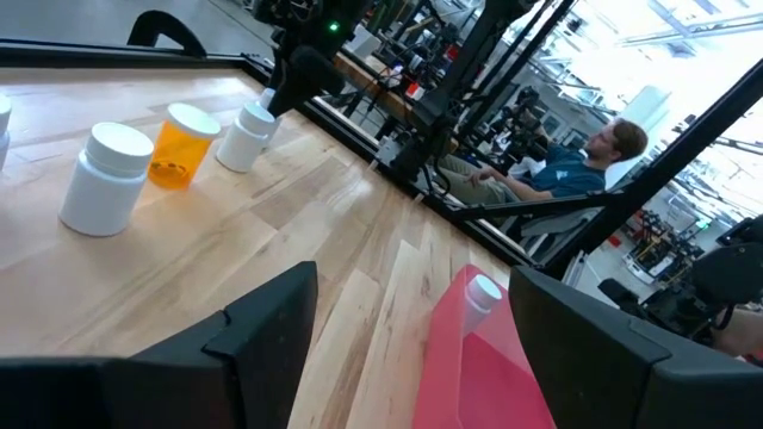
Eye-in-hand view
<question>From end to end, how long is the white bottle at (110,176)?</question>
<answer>About 7.8cm</answer>
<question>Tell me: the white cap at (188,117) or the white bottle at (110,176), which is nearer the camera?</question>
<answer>The white bottle</answer>
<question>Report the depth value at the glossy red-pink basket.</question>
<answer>About 38.7cm</answer>
